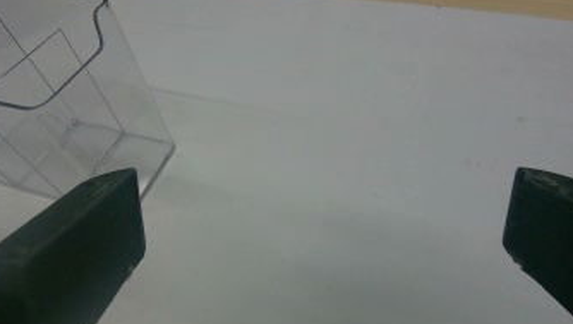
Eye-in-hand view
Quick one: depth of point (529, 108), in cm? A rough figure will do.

roughly 24 cm

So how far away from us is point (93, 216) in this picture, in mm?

roughly 69 mm

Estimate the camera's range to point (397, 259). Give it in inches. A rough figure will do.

roughly 7 in

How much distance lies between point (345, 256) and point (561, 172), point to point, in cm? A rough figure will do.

roughly 13 cm

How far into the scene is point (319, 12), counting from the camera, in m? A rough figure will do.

roughly 0.32 m

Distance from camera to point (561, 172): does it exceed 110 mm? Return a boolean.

true

